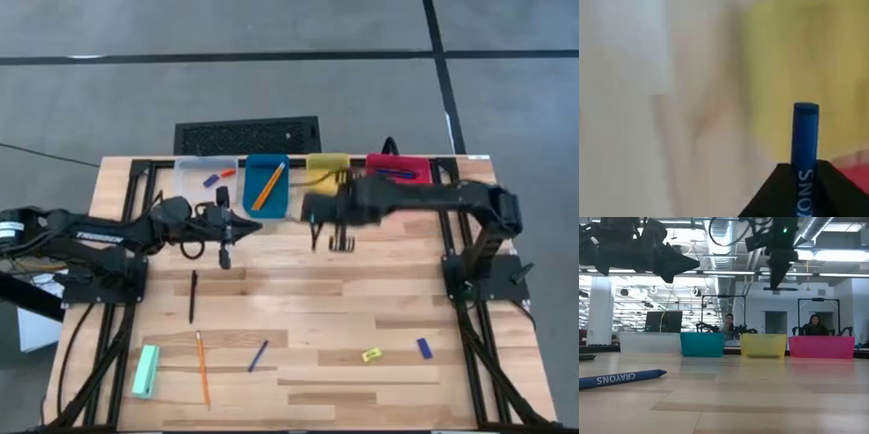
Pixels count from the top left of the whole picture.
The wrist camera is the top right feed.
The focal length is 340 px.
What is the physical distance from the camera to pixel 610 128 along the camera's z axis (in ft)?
0.823

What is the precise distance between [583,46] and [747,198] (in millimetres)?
183

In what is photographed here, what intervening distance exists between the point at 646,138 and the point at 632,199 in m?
0.049

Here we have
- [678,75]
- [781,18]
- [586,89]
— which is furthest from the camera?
[781,18]

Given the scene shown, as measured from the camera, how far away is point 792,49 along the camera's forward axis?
29.8 centimetres

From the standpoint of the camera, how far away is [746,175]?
0.305 meters

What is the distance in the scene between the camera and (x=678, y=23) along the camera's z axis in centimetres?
25.6

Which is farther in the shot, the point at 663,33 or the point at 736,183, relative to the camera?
the point at 736,183

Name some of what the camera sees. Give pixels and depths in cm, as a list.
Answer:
- blue crayon (802, 179): 8.7 cm

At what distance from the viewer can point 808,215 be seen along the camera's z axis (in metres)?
0.085

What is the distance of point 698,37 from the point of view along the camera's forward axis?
263mm

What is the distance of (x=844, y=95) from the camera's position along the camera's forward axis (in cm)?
33.1

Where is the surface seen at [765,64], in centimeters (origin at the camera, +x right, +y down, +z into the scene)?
(3.1, -3.2, 24.9)

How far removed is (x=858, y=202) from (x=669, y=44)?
0.209 metres

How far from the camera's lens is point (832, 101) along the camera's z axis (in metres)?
0.326

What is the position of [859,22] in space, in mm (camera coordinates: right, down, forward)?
(131, -83, 320)

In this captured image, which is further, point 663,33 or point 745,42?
point 745,42

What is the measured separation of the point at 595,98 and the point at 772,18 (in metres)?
0.151
